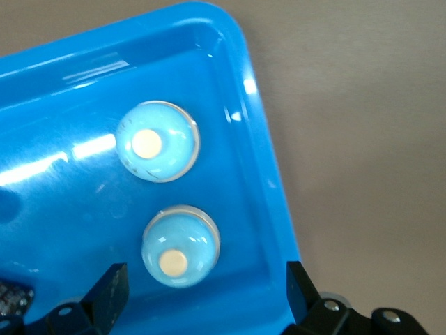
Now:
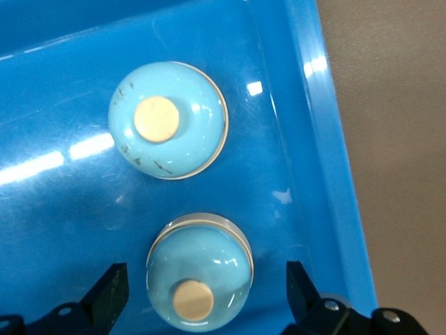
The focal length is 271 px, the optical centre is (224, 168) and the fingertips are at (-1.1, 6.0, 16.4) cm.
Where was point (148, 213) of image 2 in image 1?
[144, 206]
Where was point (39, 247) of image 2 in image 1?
[65, 231]
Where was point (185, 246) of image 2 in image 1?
[169, 228]
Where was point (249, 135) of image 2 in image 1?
[215, 148]
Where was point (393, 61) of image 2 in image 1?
[316, 95]
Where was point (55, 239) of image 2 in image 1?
[77, 226]
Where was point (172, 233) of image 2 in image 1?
[160, 219]
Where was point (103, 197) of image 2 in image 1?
[110, 193]
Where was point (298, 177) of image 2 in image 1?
[248, 180]
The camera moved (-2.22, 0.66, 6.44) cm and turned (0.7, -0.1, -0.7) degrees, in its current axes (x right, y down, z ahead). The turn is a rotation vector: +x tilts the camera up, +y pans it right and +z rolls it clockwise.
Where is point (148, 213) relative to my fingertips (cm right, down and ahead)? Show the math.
Same point in image 1: (144, 206)
Lens distortion: small
Corrected for the turn = (144, 206) rotated by (-0.7, 0.1, 0.7) degrees = (144, 208)
Parallax in y = 208 − 213 = -5 px, too small to triangulate
Depth by eye ≈ 16.7 cm
Right of the camera = (x − centre x) × depth ÷ focal length = (148 − 224) × 16.7 ÷ 271 = -4.7 cm
Down from the camera = (y − centre y) × depth ÷ focal length = (213 − 168) × 16.7 ÷ 271 = 2.8 cm
Offset = (right, down, depth) − fingertips = (-4.7, 2.8, 16.7) − (-1.1, 6.0, 16.4) = (-3.6, -3.2, 0.3) cm
Between the fingers? no
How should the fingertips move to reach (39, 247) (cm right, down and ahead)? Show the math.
Same point in image 1: (65, 231)
Lens distortion: small
Corrected for the turn = (65, 231) rotated by (-0.7, 0.1, 0.7) degrees = (64, 232)
Parallax in x = 64 − 39 = 25 px
Pixels from centre = 64 − 224 = -160 px
Depth = (focal length × move right − pixels from centre × move ahead) ÷ parallax = (271 × (-2.22) − (-160) × 6.44) ÷ 25 = (-601.62 − (-1030.4)) ÷ 25 = 428.78 ÷ 25 = 17.2 cm
Right of the camera ≈ -12.0 cm
Down from the camera ≈ 5.0 cm
Offset = (right, down, depth) − fingertips = (-12.0, 5.0, 17.2) − (-1.1, 6.0, 16.4) = (-10.9, -1.0, 0.8) cm
Between the fingers? no
